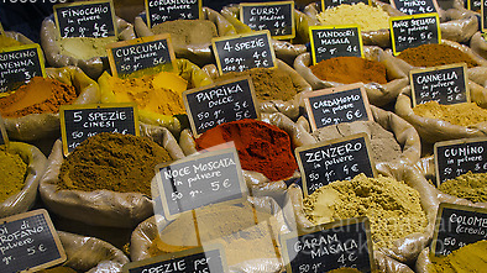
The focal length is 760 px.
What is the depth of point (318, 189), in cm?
143.0
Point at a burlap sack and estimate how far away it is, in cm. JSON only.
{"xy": [404, 243], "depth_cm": 130.3}
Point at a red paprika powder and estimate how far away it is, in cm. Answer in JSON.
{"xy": [255, 146], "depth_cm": 151.6}
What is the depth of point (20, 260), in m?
1.279
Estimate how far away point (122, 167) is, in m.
1.412
